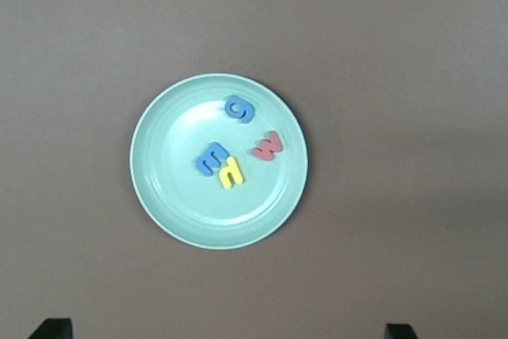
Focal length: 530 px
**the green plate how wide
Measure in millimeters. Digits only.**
199

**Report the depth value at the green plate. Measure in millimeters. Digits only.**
616

